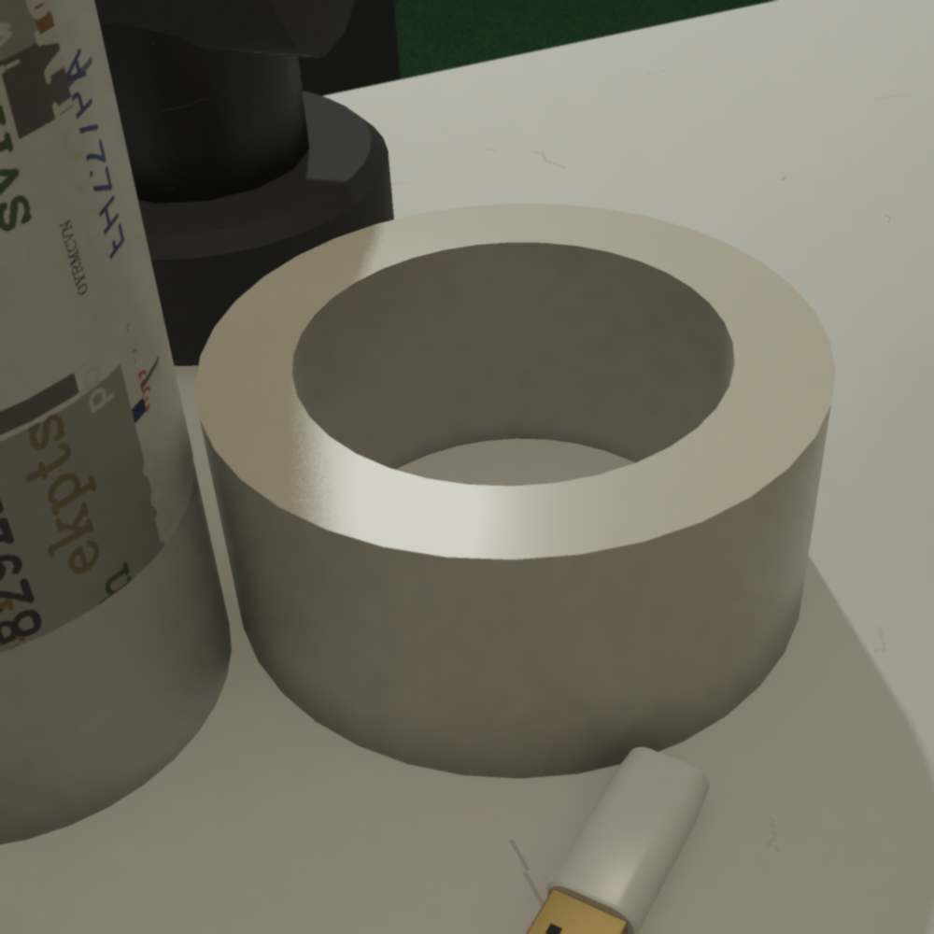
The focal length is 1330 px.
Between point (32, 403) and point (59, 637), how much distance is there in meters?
0.04

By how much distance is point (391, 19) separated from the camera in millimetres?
2129

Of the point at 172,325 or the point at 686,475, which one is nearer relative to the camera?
the point at 686,475

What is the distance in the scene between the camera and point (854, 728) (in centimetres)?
22.1

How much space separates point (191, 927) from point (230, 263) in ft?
0.50

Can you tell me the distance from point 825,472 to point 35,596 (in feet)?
0.53

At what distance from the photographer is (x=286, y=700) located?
23.2 cm

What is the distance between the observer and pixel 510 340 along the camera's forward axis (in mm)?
273

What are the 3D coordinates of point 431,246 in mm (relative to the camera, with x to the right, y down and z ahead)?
(-7, -43, 260)

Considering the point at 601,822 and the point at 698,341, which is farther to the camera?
the point at 698,341

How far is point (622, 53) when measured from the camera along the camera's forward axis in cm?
46.2

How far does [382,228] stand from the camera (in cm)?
26.7

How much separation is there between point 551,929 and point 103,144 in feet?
0.41

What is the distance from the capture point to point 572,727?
209 millimetres

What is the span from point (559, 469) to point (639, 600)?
87mm

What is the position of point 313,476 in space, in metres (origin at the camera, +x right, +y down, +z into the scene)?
(-0.024, 0.002, 0.204)

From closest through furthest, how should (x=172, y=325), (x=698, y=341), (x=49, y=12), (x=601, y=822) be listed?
(x=49, y=12), (x=601, y=822), (x=698, y=341), (x=172, y=325)

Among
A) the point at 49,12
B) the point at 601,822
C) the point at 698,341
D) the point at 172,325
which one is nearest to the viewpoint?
the point at 49,12

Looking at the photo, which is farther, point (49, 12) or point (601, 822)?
point (601, 822)

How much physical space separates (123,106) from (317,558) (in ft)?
0.48

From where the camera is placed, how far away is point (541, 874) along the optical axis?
0.20 meters

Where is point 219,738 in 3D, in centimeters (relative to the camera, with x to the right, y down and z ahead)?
(-4.2, 4.6, 22.6)

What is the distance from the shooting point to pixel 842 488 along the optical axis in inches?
10.66
